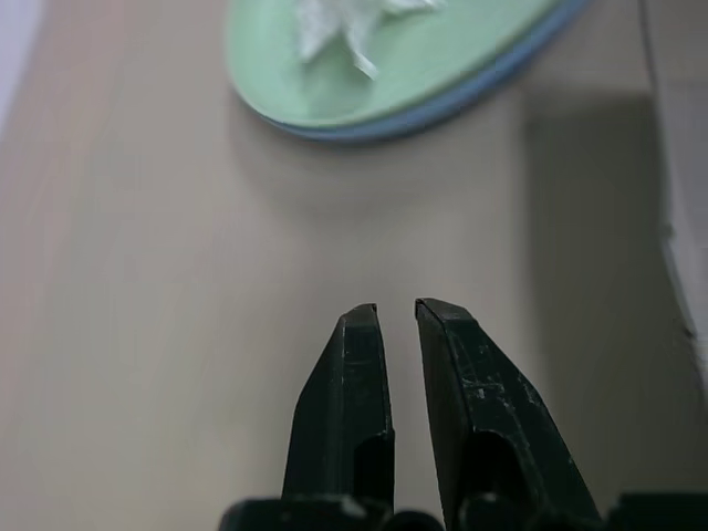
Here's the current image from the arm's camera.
Operator: Compared to the point at (540, 426), how much farther from the lens is the point at (556, 135)? [cm] Reply in plain English.
Robot: The gap is 9.1cm.
Operator: Compared to the point at (518, 173), how much farther from the lens is the point at (313, 80)? [cm] Reply in plain English.
Robot: The gap is 6.1cm.
Operator: Compared to the point at (478, 147), how much farther from the lens is the point at (365, 94)? [cm] Reply in plain English.
Robot: The gap is 3.1cm.
Operator: Work out how far the point at (248, 85) is from the camera's viewpoint. [cm] Reply in plain English.
Robot: Looks like 23.6cm.
Operator: How far would I have to move to get from the point at (313, 80) to the point at (540, 426) in a straight line? [cm] Reply in plain English.
Robot: The distance is about 20.1cm.
